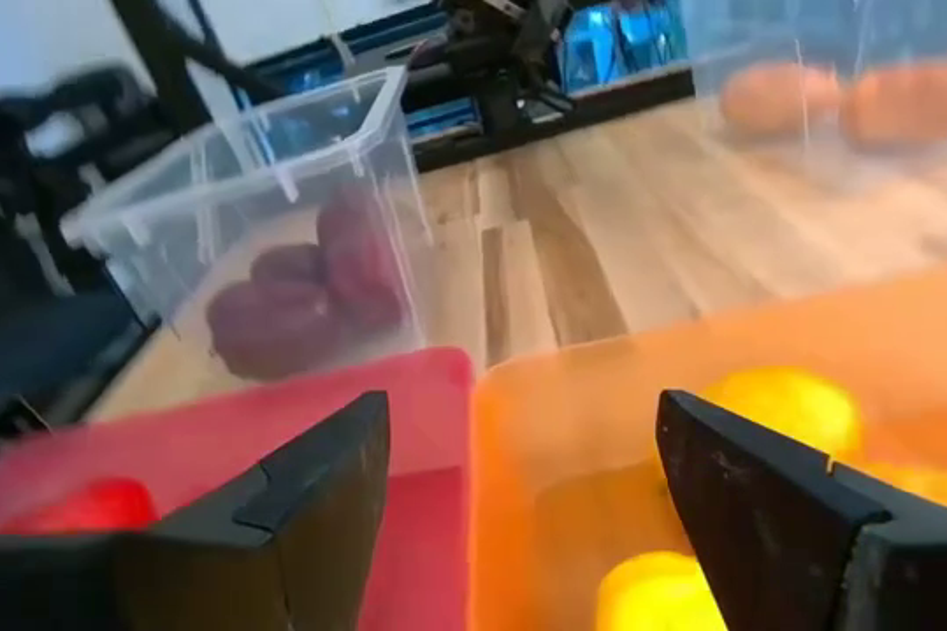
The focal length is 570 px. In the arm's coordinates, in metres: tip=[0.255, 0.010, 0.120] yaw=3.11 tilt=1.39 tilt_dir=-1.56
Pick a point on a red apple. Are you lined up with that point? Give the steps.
Red apple: at (109, 507)
Where the gripper would land, going straight down: below the image
Error right in the image ≈ -0.195 m
Error up in the image ≈ 0.082 m
Image right, in the arm's axes = (cos(yaw), sin(yaw)) = (cos(3.11), sin(3.11)) = (-1.000, 0.032)
Image up, in the arm's axes = (-sin(yaw), cos(yaw)) = (-0.032, -1.000)
Move = error right × image right + error up × image up = -0.195 × (-1.000, 0.032) + 0.082 × (-0.032, -1.000) = (0.192, -0.088) m
New position = tip + move = (0.255, 0.010) + (0.192, -0.088) = (0.447, -0.078) m
Distance to move = √(0.192² + (-0.088)²) = 0.211 m
Lined up (within 0.02 m)? 0.211 ≥ 0.02, so no
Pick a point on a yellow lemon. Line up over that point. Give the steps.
Yellow lemon: at (780, 396)
Where the gripper would land, going straight down: below the image
Error right in the image ≈ 0.080 m
Error up in the image ≈ 0.077 m
Image right, in the arm's axes = (cos(yaw), sin(yaw)) = (cos(3.11), sin(3.11)) = (-1.000, 0.032)
Image up, in the arm's axes = (-sin(yaw), cos(yaw)) = (-0.032, -1.000)
Move = error right × image right + error up × image up = 0.080 × (-1.000, 0.032) + 0.077 × (-0.032, -1.000) = (-0.082, -0.074) m
New position = tip + move = (0.255, 0.010) + (-0.082, -0.074) = (0.173, -0.064) m
Distance to move = √((-0.082)² + (-0.074)²) = 0.110 m
Lined up to begin with (within 0.02 m)? 0.110 ≥ 0.02, so no
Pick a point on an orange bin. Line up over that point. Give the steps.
Orange bin: at (921, 340)
Where the gripper would land, going straight down: below the image
Error right in the image ≈ 0.150 m
Error up in the image ≈ 0.108 m
Image right, in the arm's axes = (cos(yaw), sin(yaw)) = (cos(3.11), sin(3.11)) = (-1.000, 0.032)
Image up, in the arm's axes = (-sin(yaw), cos(yaw)) = (-0.032, -1.000)
Move = error right × image right + error up × image up = 0.150 × (-1.000, 0.032) + 0.108 × (-0.032, -1.000) = (-0.153, -0.103) m
New position = tip + move = (0.255, 0.010) + (-0.153, -0.103) = (0.102, -0.093) m
Distance to move = √((-0.153)² + (-0.103)²) = 0.184 m
Lined up to begin with (within 0.02 m)? 0.184 ≥ 0.02, so no
